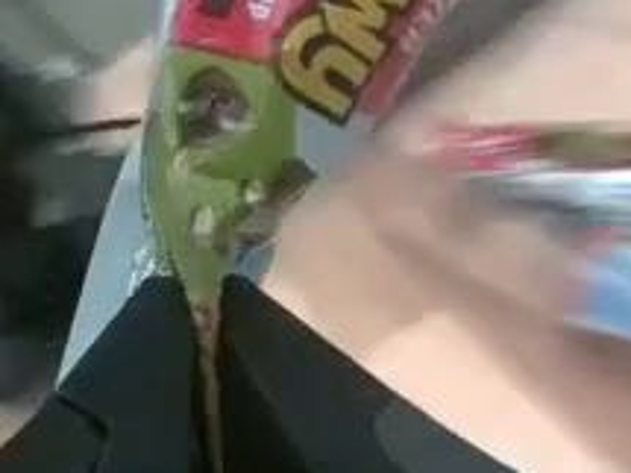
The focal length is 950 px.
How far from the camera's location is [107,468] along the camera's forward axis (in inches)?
2.50

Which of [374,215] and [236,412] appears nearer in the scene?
[236,412]

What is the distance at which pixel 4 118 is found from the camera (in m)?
0.381

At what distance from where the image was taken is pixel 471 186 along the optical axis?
0.422 meters

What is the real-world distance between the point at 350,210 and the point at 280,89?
0.340 metres

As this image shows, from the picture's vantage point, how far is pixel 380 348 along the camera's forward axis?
15.76 inches

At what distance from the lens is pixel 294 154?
0.365 ft

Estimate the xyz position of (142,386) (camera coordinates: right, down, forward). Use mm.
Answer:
(-14, 12, 76)

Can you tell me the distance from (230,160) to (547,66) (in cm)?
38.5

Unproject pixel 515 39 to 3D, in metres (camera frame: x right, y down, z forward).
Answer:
(0.093, -0.096, 0.487)

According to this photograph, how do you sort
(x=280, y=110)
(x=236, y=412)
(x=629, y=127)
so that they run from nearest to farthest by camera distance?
(x=236, y=412)
(x=280, y=110)
(x=629, y=127)

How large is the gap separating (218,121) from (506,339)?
0.967ft

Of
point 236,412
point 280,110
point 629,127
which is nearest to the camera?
point 236,412

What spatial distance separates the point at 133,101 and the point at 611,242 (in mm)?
286

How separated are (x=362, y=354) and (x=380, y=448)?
1.090ft

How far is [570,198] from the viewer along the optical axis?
387 mm

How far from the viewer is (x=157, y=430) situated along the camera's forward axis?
70 mm

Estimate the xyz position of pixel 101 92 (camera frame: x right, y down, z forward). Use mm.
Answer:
(-129, -87, 562)

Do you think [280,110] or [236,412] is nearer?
[236,412]

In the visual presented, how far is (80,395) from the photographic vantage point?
0.075m

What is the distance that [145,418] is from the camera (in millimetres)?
71
